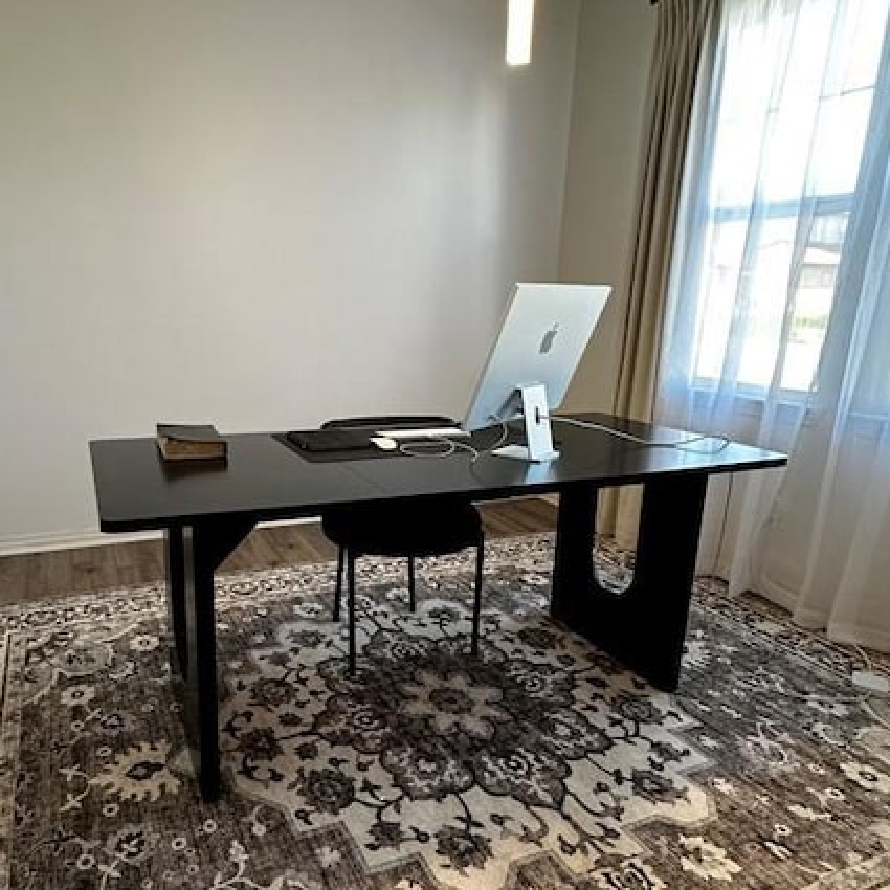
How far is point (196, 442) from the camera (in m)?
1.922
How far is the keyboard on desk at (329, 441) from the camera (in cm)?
218.9
